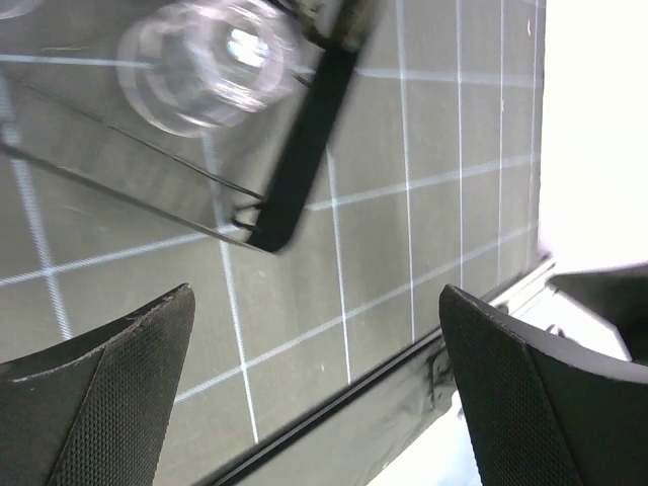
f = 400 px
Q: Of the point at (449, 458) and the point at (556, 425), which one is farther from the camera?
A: The point at (449, 458)
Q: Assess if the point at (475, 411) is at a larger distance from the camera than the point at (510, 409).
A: Yep
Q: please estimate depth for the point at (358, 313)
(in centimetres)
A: Around 38.6 centimeters
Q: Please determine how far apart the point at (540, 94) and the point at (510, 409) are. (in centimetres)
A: Around 63.6 centimeters
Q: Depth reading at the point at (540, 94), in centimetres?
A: Around 59.8 centimeters
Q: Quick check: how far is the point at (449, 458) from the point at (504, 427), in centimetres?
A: Around 52.5 centimeters
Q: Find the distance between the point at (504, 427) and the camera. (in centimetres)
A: Around 9.8 centimeters
